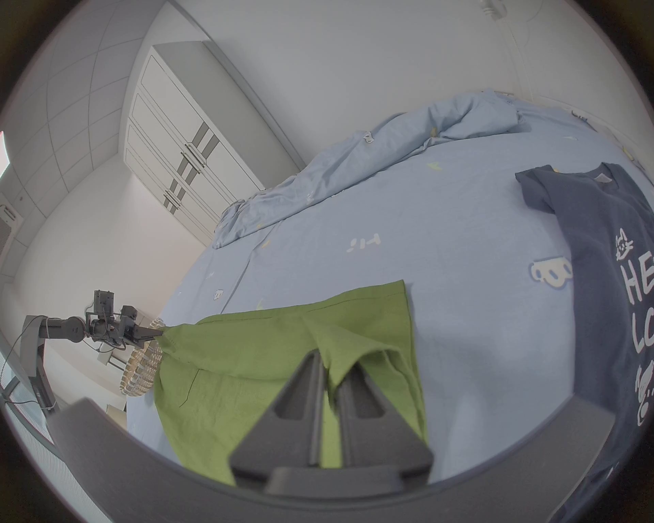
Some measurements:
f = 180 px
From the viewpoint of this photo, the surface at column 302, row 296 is 9.7 in away.
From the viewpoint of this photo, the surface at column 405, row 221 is 9.3 in away.
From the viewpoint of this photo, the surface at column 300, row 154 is 54.8 in away.
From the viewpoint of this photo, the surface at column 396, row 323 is 5.4 in away.
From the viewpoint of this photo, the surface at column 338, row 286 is 8.8 in away.
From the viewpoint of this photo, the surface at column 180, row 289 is 31.5 in away.
